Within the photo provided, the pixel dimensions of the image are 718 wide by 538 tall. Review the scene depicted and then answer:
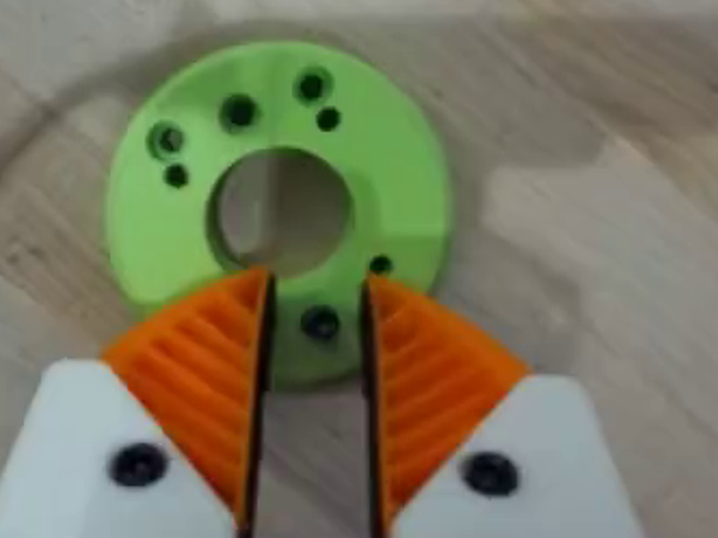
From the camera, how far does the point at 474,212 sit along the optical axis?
0.22 metres

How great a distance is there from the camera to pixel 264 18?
0.670 feet

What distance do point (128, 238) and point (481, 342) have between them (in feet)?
0.29

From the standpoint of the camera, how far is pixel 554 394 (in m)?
0.16

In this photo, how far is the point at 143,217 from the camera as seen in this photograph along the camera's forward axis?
19.4cm

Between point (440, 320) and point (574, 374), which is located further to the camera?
point (574, 374)

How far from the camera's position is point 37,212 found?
0.681ft

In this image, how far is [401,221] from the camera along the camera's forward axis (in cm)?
20.4

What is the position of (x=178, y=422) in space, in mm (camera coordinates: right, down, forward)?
(-36, 30, 153)

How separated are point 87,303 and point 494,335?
0.12 m

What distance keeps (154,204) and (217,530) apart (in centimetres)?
9.6

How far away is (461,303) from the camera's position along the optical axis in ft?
0.74

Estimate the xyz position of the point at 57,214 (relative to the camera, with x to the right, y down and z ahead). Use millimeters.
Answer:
(-82, -15, 208)

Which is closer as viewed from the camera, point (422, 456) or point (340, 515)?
point (422, 456)

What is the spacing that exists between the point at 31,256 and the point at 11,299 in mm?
14

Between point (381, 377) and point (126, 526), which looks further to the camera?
point (381, 377)

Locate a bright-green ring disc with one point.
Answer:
(403, 182)

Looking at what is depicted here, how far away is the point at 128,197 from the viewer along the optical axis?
194 millimetres
